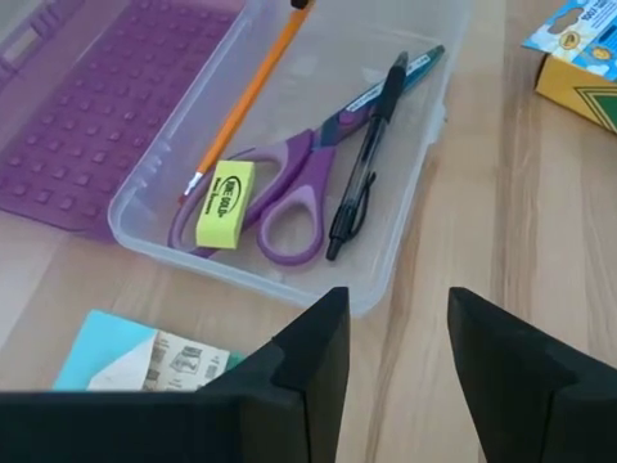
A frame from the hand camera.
Question: Along the approach direction, how far must the gripper still advance to reach the purple-handled scissors? Give it in millimetres. A rough figure will do.
Answer: ~118 mm

Question: Along the approach direction, how far must the gripper still advance to reach the black pen? Give it in millimetres. A rough figure will do.
Answer: ~129 mm

Question: How big a vertical shift, in the gripper frame, aims the gripper at the purple-handled scissors? Give it in millimetres. A rough figure will do.
Answer: 1 mm up

Question: What left-right shift would put the TCP in line with the purple-handled scissors? Give it in millimetres. A rough figure will do.
Answer: 51 mm to the left

